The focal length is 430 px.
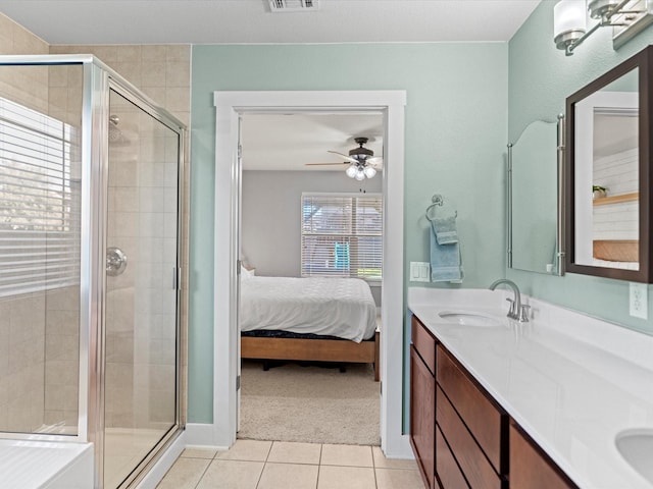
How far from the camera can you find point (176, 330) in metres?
2.61

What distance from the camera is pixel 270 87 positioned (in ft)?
8.68

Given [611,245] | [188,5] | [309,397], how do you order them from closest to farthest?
[611,245]
[188,5]
[309,397]

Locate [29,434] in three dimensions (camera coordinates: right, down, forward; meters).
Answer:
(-1.29, 0.83, 1.87)

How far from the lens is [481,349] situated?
1.55 m

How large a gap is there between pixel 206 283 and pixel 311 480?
128 centimetres

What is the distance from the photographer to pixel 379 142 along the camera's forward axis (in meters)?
5.09

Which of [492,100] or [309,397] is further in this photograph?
[309,397]

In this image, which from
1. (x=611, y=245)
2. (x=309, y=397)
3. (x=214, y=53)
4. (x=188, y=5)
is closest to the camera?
(x=611, y=245)

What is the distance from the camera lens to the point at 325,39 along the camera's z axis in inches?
101

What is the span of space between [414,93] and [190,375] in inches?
87.4

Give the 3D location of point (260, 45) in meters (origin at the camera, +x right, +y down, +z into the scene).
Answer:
(-0.40, -1.23, 2.64)

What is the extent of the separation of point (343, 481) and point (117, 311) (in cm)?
148

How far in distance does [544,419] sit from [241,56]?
2513mm

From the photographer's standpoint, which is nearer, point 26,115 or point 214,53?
point 26,115

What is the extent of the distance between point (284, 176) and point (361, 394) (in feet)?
14.8

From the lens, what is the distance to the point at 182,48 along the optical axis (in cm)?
267

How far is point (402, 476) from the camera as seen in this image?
238cm

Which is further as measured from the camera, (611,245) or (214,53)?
(214,53)

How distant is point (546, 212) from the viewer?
204cm

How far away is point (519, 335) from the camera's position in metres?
1.82

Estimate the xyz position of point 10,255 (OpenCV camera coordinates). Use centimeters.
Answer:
(-142, 5, 194)

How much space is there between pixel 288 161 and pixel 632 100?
535 centimetres
